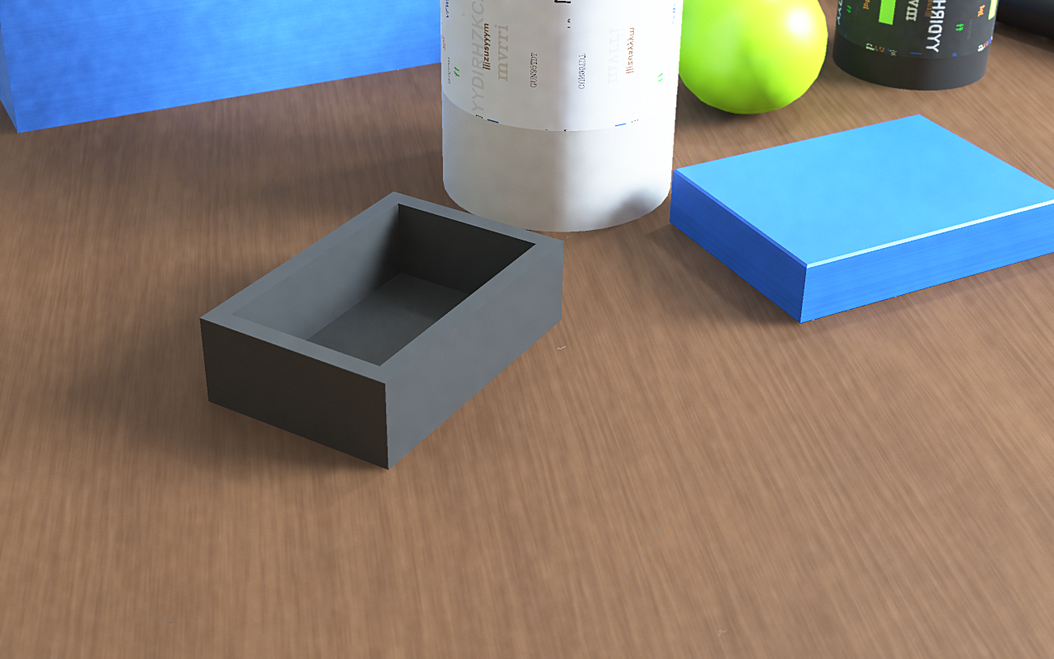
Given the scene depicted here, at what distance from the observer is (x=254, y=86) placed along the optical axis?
69.4cm

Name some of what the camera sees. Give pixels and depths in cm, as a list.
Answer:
- tray [374, 317]: 53.0 cm

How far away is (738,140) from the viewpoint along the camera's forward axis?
2.169ft

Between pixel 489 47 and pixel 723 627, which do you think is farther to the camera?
pixel 489 47

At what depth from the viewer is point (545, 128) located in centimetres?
56.9

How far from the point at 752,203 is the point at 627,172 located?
50 millimetres

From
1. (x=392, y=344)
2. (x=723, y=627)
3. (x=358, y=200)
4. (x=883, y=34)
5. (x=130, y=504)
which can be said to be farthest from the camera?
(x=883, y=34)

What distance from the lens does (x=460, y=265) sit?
0.540m

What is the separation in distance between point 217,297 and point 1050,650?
28.9 cm

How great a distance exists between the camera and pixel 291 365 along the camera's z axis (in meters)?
0.465

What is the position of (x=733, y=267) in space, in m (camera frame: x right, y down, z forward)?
(0.072, -0.022, 0.564)

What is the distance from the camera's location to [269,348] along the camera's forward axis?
0.466 m

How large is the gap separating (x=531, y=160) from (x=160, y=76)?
188mm

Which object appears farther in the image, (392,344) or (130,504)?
(392,344)

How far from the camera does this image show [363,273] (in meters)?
0.536

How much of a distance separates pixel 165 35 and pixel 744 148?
0.793ft

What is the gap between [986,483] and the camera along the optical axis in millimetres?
462

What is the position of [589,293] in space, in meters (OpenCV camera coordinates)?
(0.021, -0.012, 0.552)
